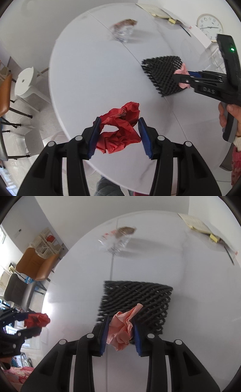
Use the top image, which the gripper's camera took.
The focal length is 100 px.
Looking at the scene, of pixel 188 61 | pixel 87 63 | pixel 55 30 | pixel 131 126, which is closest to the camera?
pixel 131 126

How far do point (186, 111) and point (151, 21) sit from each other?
491mm

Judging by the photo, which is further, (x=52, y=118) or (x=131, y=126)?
(x=52, y=118)

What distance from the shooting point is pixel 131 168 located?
0.528 feet

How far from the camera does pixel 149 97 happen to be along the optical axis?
219 millimetres

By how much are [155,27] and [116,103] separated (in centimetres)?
43.0

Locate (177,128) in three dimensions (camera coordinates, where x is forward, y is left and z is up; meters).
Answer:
(0.201, -0.144, -0.077)

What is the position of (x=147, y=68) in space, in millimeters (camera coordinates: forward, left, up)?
(228, -69, 75)

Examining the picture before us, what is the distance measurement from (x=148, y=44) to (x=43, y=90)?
1.241m

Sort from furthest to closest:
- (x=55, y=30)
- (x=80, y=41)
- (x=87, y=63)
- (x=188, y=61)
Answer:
(x=55, y=30) → (x=188, y=61) → (x=80, y=41) → (x=87, y=63)

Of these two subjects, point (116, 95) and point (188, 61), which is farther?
point (188, 61)

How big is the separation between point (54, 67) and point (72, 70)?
64 millimetres

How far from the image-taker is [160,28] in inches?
14.36

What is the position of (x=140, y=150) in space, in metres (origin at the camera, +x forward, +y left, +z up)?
(0.176, -0.043, -0.110)

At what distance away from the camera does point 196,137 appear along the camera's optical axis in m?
0.199

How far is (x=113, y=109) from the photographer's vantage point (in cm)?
12.7

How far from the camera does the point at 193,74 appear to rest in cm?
16.4

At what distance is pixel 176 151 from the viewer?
0.060m

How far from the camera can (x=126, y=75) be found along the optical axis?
0.232 meters

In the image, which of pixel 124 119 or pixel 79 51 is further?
pixel 79 51

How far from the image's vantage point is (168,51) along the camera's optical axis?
295 millimetres

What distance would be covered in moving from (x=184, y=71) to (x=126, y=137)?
18.9 cm

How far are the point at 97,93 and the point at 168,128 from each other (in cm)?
18.4
